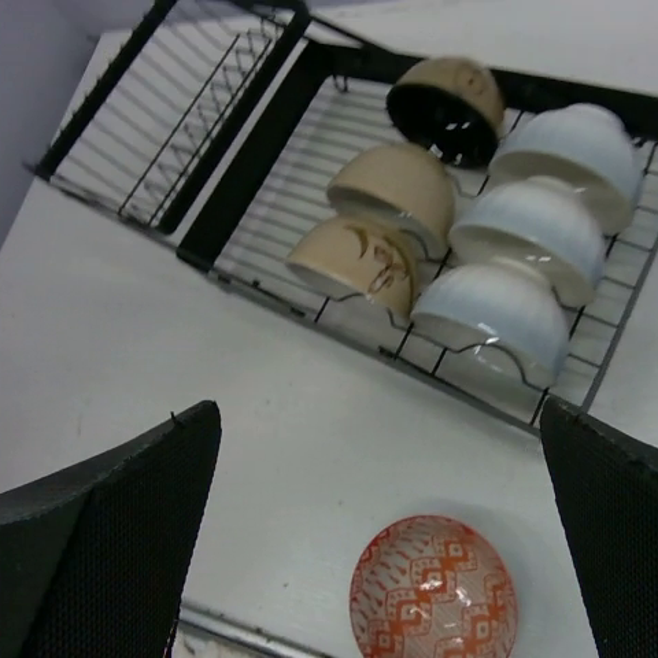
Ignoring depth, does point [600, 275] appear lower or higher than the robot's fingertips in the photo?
higher
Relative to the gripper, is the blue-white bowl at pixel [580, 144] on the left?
no
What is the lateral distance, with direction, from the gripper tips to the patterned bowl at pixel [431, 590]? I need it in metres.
0.036 metres right
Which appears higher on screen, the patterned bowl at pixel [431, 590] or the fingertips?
the fingertips
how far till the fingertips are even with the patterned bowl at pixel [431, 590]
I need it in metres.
0.032 metres
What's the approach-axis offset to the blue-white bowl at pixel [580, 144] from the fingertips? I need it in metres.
0.264 metres
